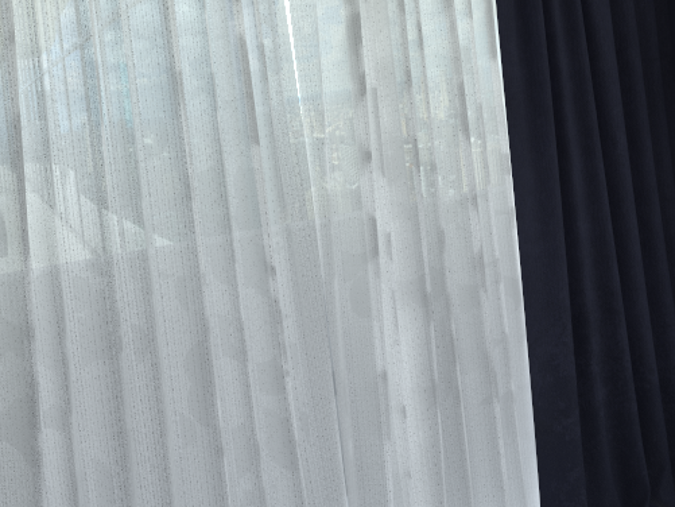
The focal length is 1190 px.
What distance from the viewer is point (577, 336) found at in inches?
167

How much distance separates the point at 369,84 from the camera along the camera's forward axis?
11.5 ft

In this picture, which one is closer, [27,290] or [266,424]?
[27,290]

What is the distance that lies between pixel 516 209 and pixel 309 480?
1197mm

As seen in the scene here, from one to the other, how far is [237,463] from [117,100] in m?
0.99

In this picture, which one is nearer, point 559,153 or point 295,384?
point 295,384

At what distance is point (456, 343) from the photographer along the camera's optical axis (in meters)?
3.74

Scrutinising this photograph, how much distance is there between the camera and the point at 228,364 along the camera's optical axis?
3.13 meters

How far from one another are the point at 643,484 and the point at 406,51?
1.90m

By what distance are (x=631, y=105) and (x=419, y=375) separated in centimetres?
155

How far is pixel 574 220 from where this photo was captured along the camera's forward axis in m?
4.19

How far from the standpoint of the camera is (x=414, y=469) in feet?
12.0

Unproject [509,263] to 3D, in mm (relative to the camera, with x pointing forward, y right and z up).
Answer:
(3978, 577, -32)

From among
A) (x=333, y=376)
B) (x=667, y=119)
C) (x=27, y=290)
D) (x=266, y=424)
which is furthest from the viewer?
(x=667, y=119)

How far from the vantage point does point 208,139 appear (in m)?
3.07

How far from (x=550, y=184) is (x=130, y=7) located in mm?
1715

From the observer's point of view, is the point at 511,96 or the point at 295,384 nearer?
the point at 295,384

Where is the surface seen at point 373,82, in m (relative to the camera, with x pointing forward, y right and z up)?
(3.50, 0.11, 0.51)

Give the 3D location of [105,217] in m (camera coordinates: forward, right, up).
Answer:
(2.80, -0.54, 0.09)

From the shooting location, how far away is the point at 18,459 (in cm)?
268

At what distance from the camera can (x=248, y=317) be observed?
126 inches

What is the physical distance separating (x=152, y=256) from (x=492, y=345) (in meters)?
1.29

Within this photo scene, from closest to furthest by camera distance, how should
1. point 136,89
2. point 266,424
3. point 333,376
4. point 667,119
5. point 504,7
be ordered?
point 136,89
point 266,424
point 333,376
point 504,7
point 667,119
